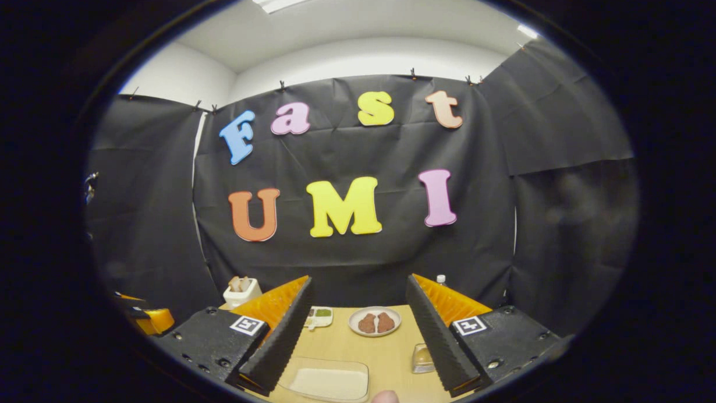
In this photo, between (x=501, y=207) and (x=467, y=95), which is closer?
(x=501, y=207)

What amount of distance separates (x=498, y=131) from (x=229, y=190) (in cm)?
161.8

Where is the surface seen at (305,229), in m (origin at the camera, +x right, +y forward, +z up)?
(-0.256, 0.870, -0.151)

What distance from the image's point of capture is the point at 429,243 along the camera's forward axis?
0.825 m

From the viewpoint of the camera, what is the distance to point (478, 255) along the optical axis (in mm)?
783

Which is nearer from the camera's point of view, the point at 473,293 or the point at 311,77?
the point at 473,293

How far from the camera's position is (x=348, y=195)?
2.904 ft

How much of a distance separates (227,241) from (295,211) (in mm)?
459

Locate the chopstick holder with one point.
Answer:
[422, 357]

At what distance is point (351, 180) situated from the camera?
2.939 ft

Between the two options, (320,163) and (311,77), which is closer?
(320,163)

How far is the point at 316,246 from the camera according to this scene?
86.1cm

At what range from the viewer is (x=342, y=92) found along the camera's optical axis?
3.001 feet

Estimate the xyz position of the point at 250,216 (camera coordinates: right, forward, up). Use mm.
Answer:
(-569, 868, -89)

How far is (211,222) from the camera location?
2.665 ft

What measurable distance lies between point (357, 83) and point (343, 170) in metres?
0.644

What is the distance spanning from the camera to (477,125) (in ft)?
2.786

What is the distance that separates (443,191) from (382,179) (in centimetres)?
30.8
